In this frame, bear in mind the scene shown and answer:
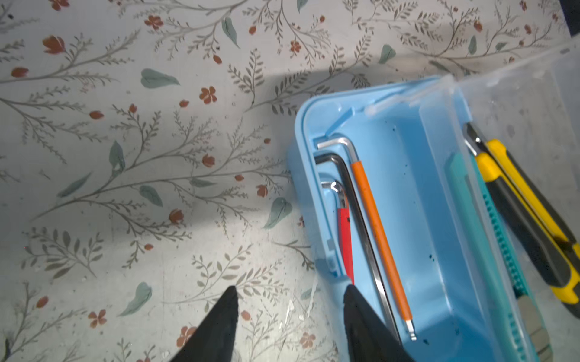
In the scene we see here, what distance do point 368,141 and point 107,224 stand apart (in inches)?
10.07

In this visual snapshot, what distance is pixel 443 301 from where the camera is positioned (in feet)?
0.74

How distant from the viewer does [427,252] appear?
229mm

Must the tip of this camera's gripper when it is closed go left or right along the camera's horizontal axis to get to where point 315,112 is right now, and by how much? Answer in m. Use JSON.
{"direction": "right", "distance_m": 0.020}

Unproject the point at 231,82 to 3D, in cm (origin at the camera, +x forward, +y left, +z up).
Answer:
(20.3, 5.9, 9.3)

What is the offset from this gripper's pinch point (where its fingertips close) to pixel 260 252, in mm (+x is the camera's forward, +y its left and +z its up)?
(96, 27, -11)

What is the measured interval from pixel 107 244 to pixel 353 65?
292mm

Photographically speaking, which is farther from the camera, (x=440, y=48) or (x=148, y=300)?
(x=440, y=48)

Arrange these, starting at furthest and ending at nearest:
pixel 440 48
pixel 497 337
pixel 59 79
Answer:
pixel 440 48
pixel 59 79
pixel 497 337

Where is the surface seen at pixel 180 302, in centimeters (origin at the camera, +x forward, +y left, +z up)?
(17.1, 9.2, -9.5)

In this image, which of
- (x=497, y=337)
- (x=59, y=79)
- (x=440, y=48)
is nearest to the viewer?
(x=497, y=337)

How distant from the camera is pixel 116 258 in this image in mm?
164

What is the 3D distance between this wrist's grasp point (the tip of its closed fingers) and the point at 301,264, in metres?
0.11

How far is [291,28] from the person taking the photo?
0.743 feet

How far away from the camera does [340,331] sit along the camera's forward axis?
176mm

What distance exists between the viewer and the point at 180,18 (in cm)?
19.9

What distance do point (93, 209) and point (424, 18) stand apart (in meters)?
0.42

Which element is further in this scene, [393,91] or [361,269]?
[361,269]

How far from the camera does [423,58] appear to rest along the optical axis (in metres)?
0.27

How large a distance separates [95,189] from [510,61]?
1.765ft

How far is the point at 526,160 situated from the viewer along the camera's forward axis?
0.29 metres

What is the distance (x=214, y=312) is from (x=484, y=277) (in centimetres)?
17.9

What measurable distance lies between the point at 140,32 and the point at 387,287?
33.6cm

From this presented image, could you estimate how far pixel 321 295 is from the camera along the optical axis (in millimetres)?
198

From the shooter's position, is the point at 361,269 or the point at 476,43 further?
the point at 476,43

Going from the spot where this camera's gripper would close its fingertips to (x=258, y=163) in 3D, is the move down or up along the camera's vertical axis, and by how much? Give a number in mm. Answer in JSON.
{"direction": "up", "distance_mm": 68}

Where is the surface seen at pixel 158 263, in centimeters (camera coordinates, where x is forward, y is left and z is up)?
(17.0, 11.0, -6.4)
